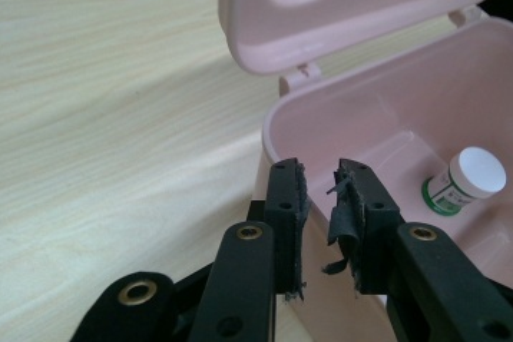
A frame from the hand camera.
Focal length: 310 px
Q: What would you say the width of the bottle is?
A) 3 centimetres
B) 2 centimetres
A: A
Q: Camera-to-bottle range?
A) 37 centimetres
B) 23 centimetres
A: B
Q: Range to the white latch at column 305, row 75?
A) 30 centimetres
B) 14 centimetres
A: B
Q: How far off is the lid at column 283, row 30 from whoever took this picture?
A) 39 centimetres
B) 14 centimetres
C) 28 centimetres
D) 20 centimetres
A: B
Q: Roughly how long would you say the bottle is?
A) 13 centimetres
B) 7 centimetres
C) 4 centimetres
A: B
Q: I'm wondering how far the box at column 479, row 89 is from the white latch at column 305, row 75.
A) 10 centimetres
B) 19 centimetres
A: B
